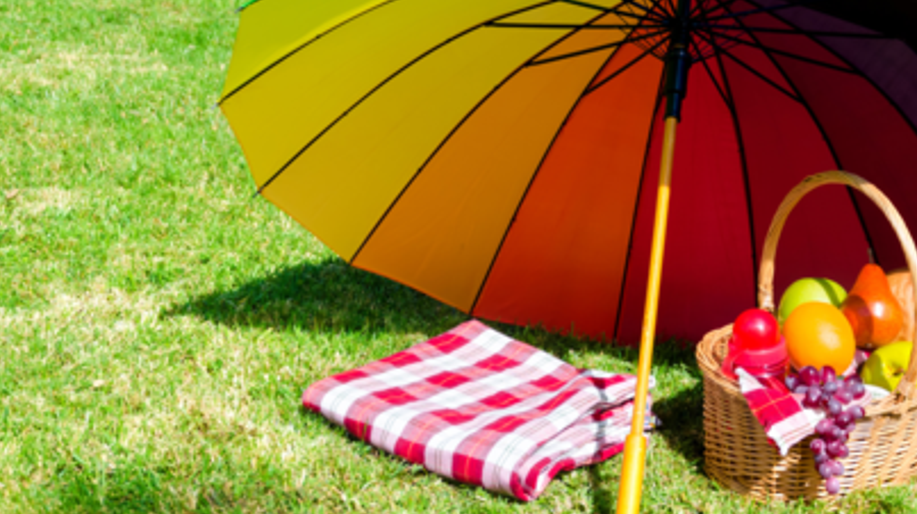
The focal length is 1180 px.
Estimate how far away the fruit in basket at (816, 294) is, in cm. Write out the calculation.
Opposite edges: (776, 313), (846, 291)
True size ~ 20.3 cm
Size in pixels = sqrt((846 - 776)**2 + (313 - 291)**2) = 73 px
Depth = focal length * true size / size in pixels = 1180 * 20.3 / 73 = 328.1 cm
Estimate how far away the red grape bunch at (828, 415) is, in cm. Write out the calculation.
Opposite edges: (805, 367), (837, 494)
True size ~ 31.9 cm
Size in pixels = sqrt((837 - 805)**2 + (494 - 367)**2) = 131 px
Depth = focal length * true size / size in pixels = 1180 * 31.9 / 131 = 287.3 cm
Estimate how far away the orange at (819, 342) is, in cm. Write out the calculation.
Opposite edges: (817, 301), (817, 368)
True size ~ 17.1 cm
Size in pixels = 368 - 301 = 67 px
Depth = focal length * true size / size in pixels = 1180 * 17.1 / 67 = 301.2 cm
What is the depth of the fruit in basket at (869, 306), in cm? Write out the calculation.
Opposite edges: (863, 265), (894, 340)
True size ~ 21.6 cm
Size in pixels = sqrt((894 - 863)**2 + (340 - 265)**2) = 81 px
Depth = focal length * true size / size in pixels = 1180 * 21.6 / 81 = 314.7 cm
